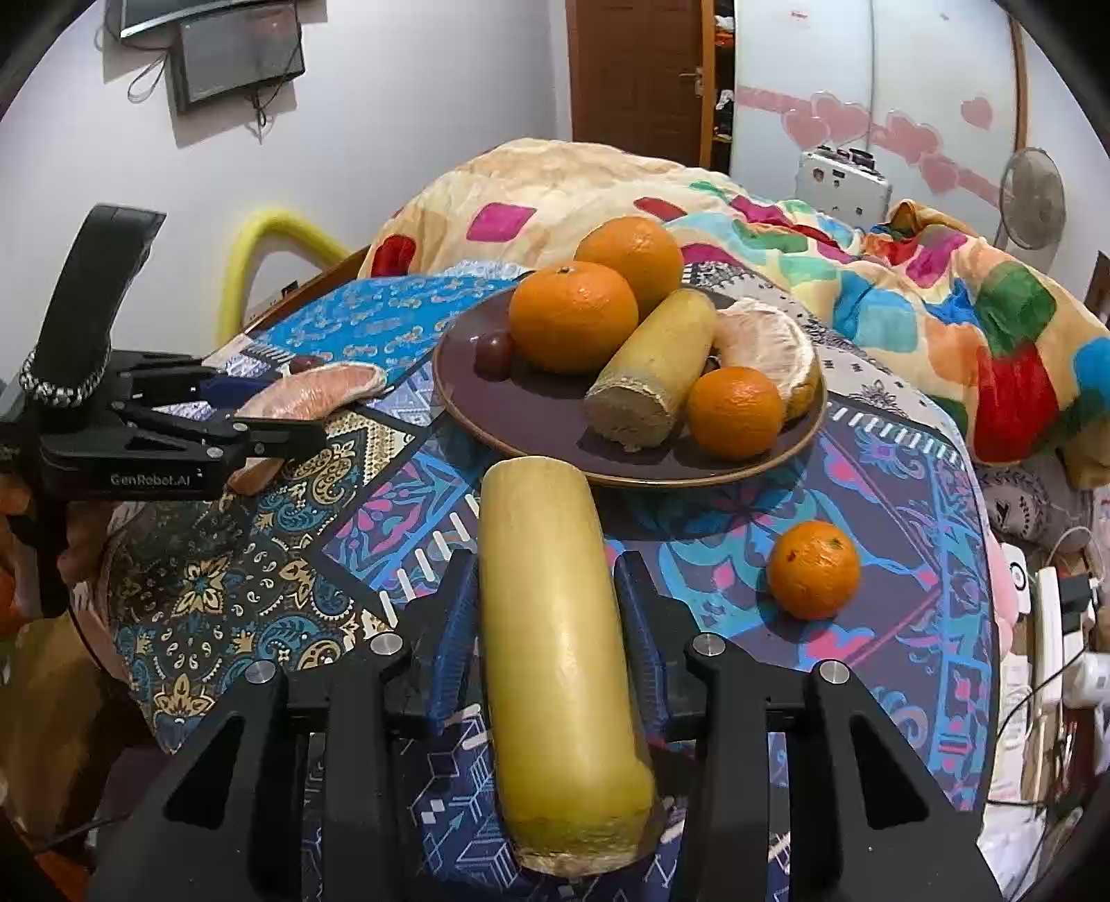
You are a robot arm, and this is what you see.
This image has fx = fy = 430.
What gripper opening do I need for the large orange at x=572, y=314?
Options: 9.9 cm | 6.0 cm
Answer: 6.0 cm
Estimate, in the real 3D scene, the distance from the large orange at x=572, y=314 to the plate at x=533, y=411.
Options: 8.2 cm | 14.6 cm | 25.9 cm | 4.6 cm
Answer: 4.6 cm
